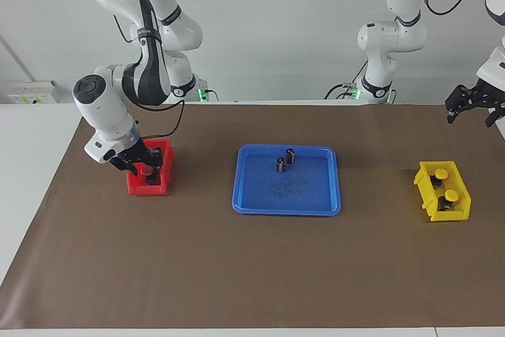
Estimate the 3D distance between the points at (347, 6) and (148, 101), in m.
1.235
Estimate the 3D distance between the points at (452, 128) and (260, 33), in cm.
106.7
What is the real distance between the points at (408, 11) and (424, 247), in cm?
75.6
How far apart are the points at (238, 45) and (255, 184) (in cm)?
102.3
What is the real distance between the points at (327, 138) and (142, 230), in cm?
68.6
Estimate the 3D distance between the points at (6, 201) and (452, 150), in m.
1.485
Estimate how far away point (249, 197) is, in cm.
99.4
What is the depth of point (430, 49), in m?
1.796
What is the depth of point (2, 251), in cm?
88.0
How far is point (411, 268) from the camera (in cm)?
87.2
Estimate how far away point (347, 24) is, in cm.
164.6
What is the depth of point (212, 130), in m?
1.161
